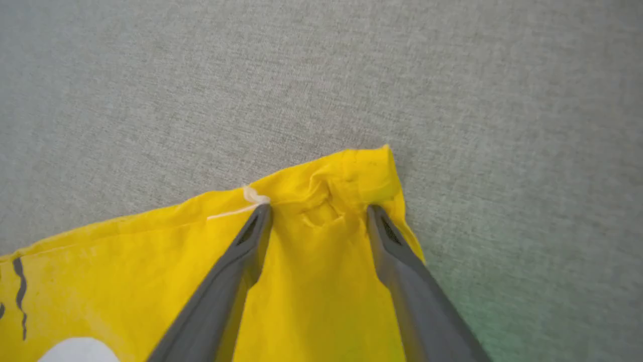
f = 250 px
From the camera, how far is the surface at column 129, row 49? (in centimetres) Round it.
roughly 15 cm
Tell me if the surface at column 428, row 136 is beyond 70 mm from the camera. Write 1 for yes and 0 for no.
1
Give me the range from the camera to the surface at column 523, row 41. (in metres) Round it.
roughly 0.10 m
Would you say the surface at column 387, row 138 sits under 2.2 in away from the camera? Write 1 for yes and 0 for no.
0
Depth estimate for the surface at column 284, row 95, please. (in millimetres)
roughly 120 mm
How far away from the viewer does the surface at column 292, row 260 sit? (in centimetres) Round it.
roughly 10 cm
